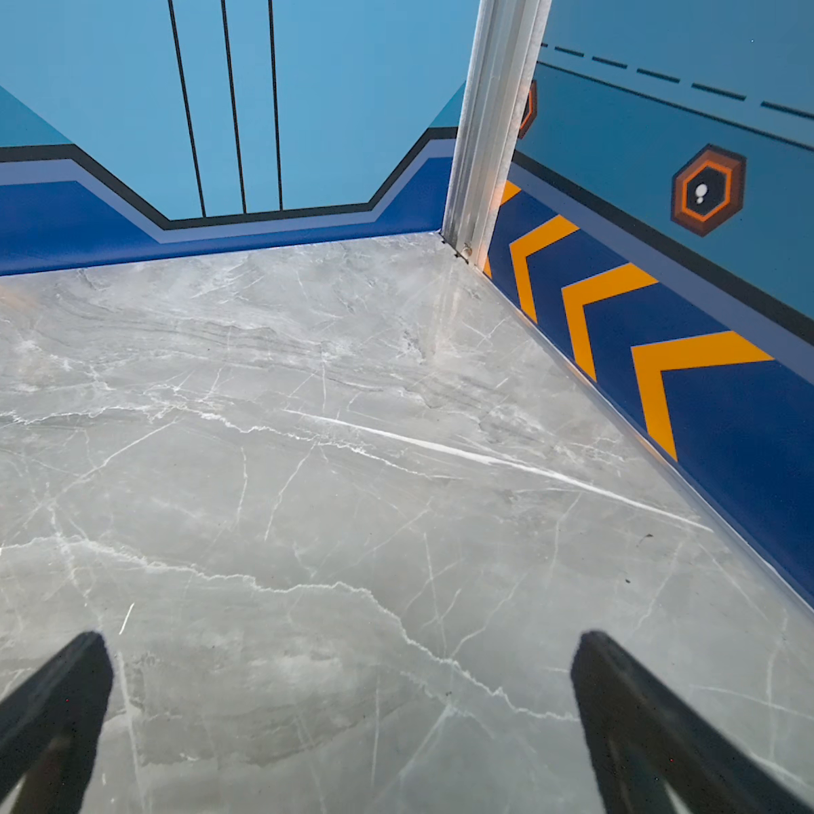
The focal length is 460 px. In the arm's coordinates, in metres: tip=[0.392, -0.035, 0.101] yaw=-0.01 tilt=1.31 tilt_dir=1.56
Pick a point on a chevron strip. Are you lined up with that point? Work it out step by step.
Chevron strip: at (713, 349)
Spot straight below the gripper: (333, 768)
Gap right in the image ~ 0.234 m
Gap up in the image ~ 0.192 m
Image right, in the arm's axes = (cos(yaw), sin(yaw)) = (cos(-0.01), sin(-0.01)) = (1.000, -0.010)
Image up, in the arm's axes = (-sin(yaw), cos(yaw)) = (0.010, 1.000)
Move = gap right * image right + gap up * image up = 0.234 * (1.000, -0.010) + 0.192 * (0.010, 1.000) = (0.236, 0.190) m
Target = tip + move = (0.392, -0.035) + (0.236, 0.190) = (0.628, 0.155) m
Distance to move = sqrt(0.236**2 + 0.190**2) = 0.303 m
Lined up (within 0.02 m)? 0.303 >= 0.02, so no
